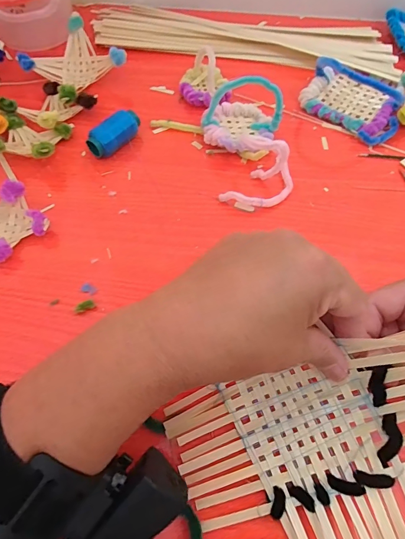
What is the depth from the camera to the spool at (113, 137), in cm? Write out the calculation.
Edge pixels: (90, 151), (137, 115)
Actual span parallel to the image plane ≈ 5.7 cm
Apparent span = √((137 - 90)² + (151 - 115)²) = 59 px
Focal length ≈ 360 px
Distance = focal length × actual span / apparent span = 360 × 5.7 / 59 = 34.8 cm
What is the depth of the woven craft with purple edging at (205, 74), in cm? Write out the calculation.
Edge pixels: (214, 53), (181, 98)
Actual span parallel to the image plane ≈ 5.9 cm
Apparent span = √((214 - 181)² + (98 - 53)²) = 56 px
Distance = focal length × actual span / apparent span = 360 × 5.9 / 56 = 37.9 cm
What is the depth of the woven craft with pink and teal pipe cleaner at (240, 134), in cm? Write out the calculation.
Edge pixels: (237, 78), (254, 210)
Actual span parallel to the image plane ≈ 12.2 cm
Apparent span = √((254 - 237)² + (210 - 78)²) = 133 px
Distance = focal length × actual span / apparent span = 360 × 12.2 / 133 = 33.0 cm
